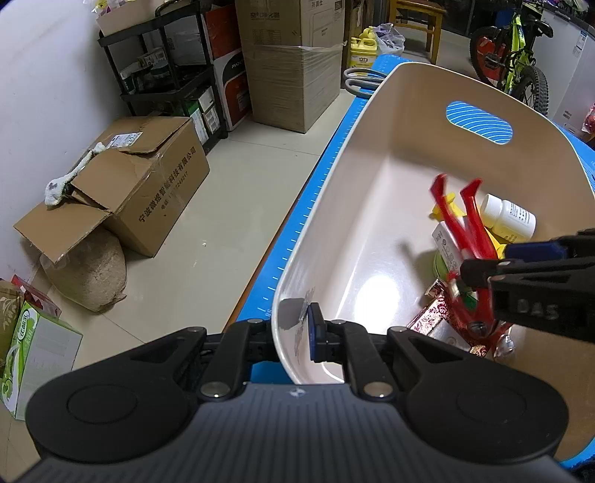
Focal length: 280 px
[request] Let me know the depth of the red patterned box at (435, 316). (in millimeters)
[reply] about 190 millimeters
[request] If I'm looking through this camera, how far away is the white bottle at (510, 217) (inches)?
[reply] about 8.5 inches
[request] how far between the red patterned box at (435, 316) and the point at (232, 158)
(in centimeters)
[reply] about 93.5 centimeters
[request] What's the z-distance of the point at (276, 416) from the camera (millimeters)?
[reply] about 51 millimeters
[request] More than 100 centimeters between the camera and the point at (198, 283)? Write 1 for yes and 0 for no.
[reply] 0
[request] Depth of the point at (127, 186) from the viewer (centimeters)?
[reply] about 60.5 centimeters
